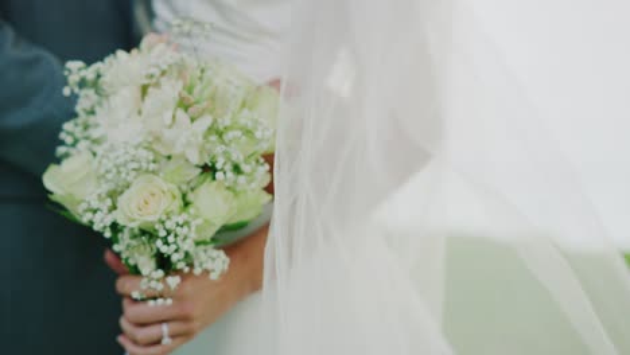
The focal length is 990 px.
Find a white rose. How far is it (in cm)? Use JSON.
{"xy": [147, 202], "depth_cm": 94.5}
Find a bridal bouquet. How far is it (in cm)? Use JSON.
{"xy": [164, 156], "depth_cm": 98.3}
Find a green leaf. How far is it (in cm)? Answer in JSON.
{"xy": [65, 214], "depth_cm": 104.6}
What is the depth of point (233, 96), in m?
0.999
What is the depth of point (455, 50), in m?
0.915
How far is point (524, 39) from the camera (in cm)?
96.5
